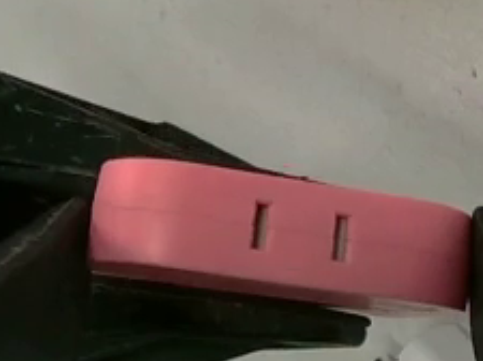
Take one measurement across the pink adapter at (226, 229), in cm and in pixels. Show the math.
True size ≈ 6.1 cm
Endpoints: (94, 211), (468, 264)
Size in pixels = √((468 - 94)² + (264 - 211)²) = 378 px
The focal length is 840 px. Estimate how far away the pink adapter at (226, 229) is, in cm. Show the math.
Depth = focal length · true size / size in pixels = 840 · 6.1 / 378 = 13.6 cm
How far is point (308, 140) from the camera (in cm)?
38.3
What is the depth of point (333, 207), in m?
0.13
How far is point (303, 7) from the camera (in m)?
0.38
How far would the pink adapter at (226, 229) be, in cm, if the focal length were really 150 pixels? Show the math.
Depth = focal length · true size / size in pixels = 150 · 6.1 / 378 = 2.4 cm
